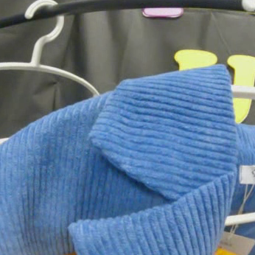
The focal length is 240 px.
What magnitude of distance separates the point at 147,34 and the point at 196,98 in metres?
0.914

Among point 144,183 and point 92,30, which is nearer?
point 144,183

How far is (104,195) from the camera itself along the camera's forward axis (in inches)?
4.22

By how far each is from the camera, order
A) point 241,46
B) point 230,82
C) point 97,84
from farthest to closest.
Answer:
point 97,84, point 241,46, point 230,82

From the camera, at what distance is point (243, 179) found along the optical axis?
164mm

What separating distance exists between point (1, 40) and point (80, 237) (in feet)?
3.209

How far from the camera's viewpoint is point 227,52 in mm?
779

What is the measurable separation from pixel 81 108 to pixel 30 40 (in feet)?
3.219

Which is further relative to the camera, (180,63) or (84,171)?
(180,63)

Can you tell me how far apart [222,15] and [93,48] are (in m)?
0.568

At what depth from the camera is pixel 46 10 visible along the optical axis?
0.236 meters

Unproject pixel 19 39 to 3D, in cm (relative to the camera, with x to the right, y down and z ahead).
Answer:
(-46.1, -42.1, 85.6)

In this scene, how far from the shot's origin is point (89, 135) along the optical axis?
3.78 inches

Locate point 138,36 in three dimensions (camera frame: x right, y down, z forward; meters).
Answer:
(0.041, -0.435, 0.923)

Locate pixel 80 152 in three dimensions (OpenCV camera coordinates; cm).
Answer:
(-2.2, 1.3, 10.8)

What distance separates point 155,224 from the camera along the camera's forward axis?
84mm

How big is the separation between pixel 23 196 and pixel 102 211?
4.0 centimetres

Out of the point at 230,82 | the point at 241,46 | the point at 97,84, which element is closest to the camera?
the point at 230,82

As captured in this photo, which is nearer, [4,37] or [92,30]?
[4,37]

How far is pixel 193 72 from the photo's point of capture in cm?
11.0

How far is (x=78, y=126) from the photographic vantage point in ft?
0.351

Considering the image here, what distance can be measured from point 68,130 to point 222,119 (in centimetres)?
7.0

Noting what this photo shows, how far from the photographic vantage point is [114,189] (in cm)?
10.5
